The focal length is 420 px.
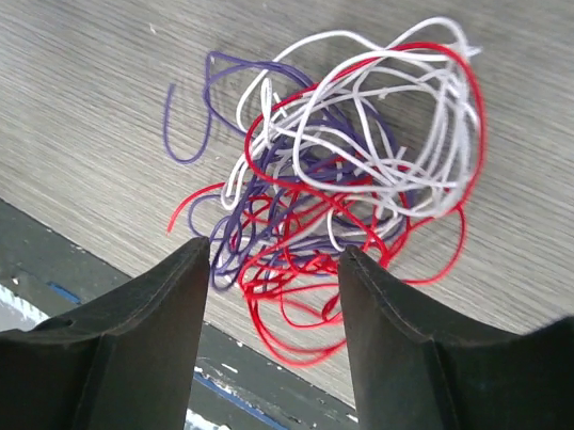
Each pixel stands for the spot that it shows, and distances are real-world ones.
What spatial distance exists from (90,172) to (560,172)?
251 mm

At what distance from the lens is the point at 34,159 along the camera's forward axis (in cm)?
27.7

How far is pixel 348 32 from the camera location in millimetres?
161

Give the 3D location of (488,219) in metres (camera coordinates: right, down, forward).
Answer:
(0.086, 0.002, 0.178)

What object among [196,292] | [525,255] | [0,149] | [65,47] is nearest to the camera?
[196,292]

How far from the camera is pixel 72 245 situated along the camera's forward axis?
0.307m

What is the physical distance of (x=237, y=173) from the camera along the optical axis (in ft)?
0.658

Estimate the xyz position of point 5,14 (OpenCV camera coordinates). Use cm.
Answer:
(-15.8, -11.3, 22.6)

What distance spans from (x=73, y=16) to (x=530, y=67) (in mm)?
214

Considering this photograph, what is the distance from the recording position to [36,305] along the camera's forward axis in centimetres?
36.6

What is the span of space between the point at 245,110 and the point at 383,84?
0.066 m

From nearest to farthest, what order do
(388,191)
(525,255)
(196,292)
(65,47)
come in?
(196,292) < (388,191) < (525,255) < (65,47)

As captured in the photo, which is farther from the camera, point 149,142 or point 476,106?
point 149,142

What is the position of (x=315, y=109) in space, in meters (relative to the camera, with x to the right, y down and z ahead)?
(0.012, -0.044, 0.171)

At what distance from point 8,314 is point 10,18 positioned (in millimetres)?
290

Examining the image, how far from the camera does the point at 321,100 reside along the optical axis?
0.549ft

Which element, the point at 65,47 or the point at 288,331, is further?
the point at 288,331

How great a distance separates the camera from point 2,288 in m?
0.375

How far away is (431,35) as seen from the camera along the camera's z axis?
153 millimetres

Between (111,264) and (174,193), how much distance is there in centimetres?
9.6

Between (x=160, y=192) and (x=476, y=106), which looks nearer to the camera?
(x=476, y=106)

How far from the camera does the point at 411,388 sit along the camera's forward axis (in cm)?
7.0

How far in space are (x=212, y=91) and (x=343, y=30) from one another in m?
0.070
